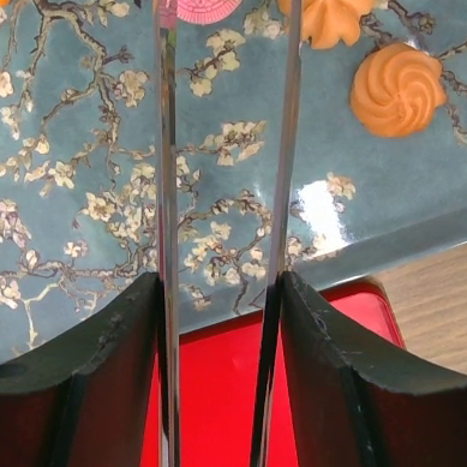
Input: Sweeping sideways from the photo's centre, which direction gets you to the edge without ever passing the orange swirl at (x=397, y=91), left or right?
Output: left
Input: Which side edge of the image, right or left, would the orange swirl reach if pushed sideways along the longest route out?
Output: left
